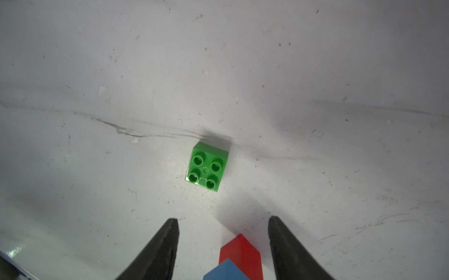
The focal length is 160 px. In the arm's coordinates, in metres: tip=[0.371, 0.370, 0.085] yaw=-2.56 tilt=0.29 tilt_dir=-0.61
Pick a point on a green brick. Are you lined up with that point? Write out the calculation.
Green brick: pixel (208, 161)
Going straight down, the gripper lands at: (230, 177)
Gap right in the image ≈ -0.018 m
Gap up in the image ≈ 0.022 m
Image right, in the arm's axes = (cos(yaw), sin(yaw)) = (cos(-2.56), sin(-2.56)) = (-0.836, -0.549)
Image up, in the arm's axes = (-sin(yaw), cos(yaw)) = (0.549, -0.836)
Move = gap right × image right + gap up × image up = -0.018 × (-0.836, -0.549) + 0.022 × (0.549, -0.836) = (0.027, -0.009) m
New position = tip + move = (0.371, 0.370) + (0.027, -0.009) = (0.398, 0.361) m
Distance to move = √(0.027² + (-0.009)²) = 0.028 m
Lined up (within 0.02 m)? 0.028 ≥ 0.02, so no
